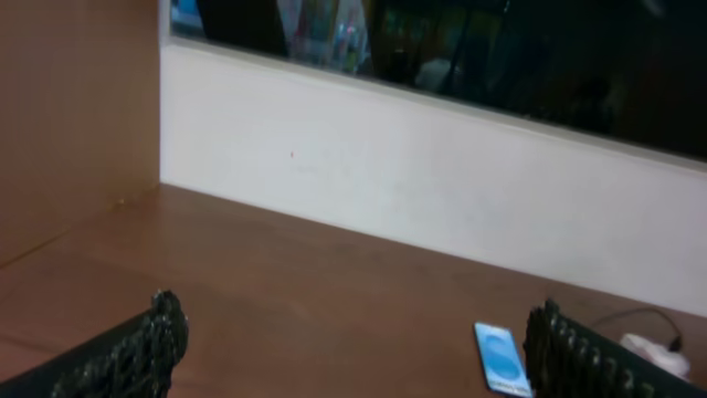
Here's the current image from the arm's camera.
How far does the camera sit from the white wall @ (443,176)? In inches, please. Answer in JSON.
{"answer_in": 34.8}
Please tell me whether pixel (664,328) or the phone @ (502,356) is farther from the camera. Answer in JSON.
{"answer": "pixel (664,328)"}
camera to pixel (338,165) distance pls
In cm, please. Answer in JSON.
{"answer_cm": 90.2}
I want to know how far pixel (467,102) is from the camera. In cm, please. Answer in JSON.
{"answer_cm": 86.3}
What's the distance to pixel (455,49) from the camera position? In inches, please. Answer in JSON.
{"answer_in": 32.6}
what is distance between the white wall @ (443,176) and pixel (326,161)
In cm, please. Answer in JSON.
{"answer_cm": 29.2}
